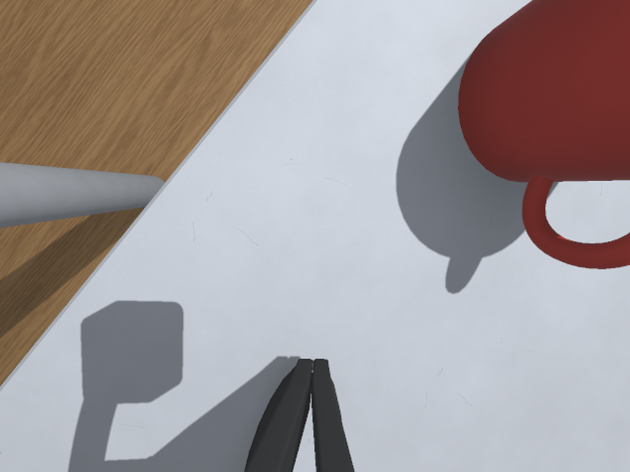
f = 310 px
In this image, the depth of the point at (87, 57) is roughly 89 cm.
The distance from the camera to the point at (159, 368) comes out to 16 cm.
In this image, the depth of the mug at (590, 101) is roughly 9 cm.
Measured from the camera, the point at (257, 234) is 16 cm away.
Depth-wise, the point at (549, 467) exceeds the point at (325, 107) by 5 cm.
